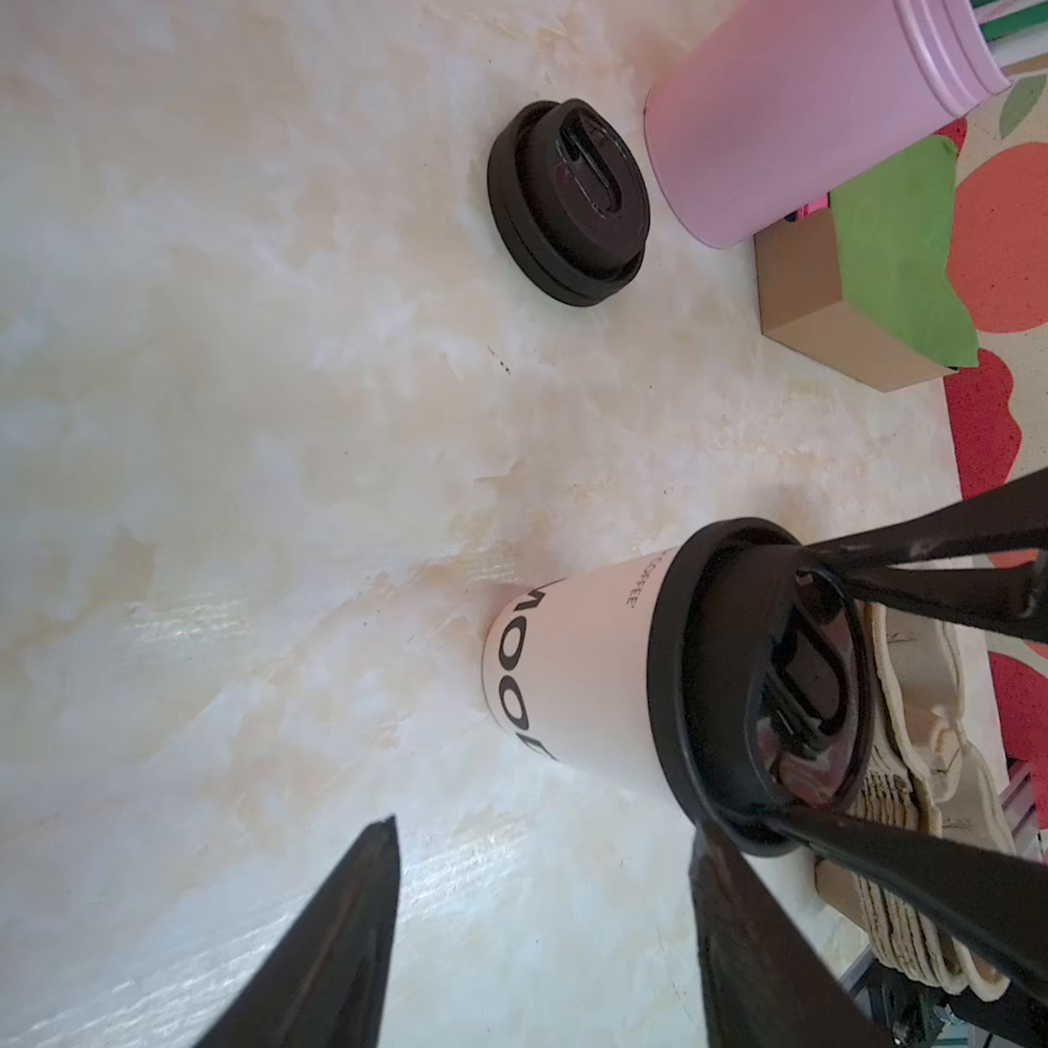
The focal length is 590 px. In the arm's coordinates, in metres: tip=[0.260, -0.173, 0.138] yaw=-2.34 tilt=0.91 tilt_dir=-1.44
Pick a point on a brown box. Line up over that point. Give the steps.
Brown box: at (810, 318)
Spot straight below the gripper: (301, 741)
Gap right in the picture: about 0.298 m
Gap up in the picture: about 0.226 m
Picture right, in the arm's axes = (cos(yaw), sin(yaw)) = (cos(-2.34), sin(-2.34)) = (-0.696, -0.718)
Picture up, in the arm's axes = (-sin(yaw), cos(yaw)) = (0.718, -0.696)
Move = gap right * picture right + gap up * picture up = 0.298 * (-0.696, -0.718) + 0.226 * (0.718, -0.696) = (-0.045, -0.371) m
Goal = tip + move = (0.260, -0.173) + (-0.045, -0.371) = (0.215, -0.544) m
Distance to move = sqrt((-0.045)^2 + (-0.371)^2) = 0.374 m
Already lined up (within 0.02 m)? 0.374 >= 0.02, so no
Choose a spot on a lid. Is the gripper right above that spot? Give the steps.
Lid: at (565, 183)
Spot straight below the gripper: (301, 741)
Gap right in the picture: about 0.087 m
Gap up in the picture: about 0.218 m
Picture right, in the arm's axes = (cos(yaw), sin(yaw)) = (cos(-2.34), sin(-2.34)) = (-0.696, -0.718)
Picture up, in the arm's axes = (-sin(yaw), cos(yaw)) = (0.718, -0.696)
Move = gap right * picture right + gap up * picture up = 0.087 * (-0.696, -0.718) + 0.218 * (0.718, -0.696) = (0.096, -0.214) m
Goal = tip + move = (0.260, -0.173) + (0.096, -0.214) = (0.356, -0.387) m
Distance to move = sqrt(0.096^2 + (-0.214)^2) = 0.235 m
Lined up (within 0.02 m)? 0.235 >= 0.02, so no
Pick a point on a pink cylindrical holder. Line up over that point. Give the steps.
Pink cylindrical holder: at (815, 85)
Spot straight below the gripper: (301, 741)
Gap right in the picture: about 0.189 m
Gap up in the picture: about 0.278 m
Picture right, in the arm's axes = (cos(yaw), sin(yaw)) = (cos(-2.34), sin(-2.34)) = (-0.696, -0.718)
Picture up, in the arm's axes = (-sin(yaw), cos(yaw)) = (0.718, -0.696)
Move = gap right * picture right + gap up * picture up = 0.189 * (-0.696, -0.718) + 0.278 * (0.718, -0.696) = (0.068, -0.329) m
Goal = tip + move = (0.260, -0.173) + (0.068, -0.329) = (0.328, -0.502) m
Distance to move = sqrt(0.068^2 + (-0.329)^2) = 0.336 m
Already lined up (within 0.02 m)? 0.336 >= 0.02, so no
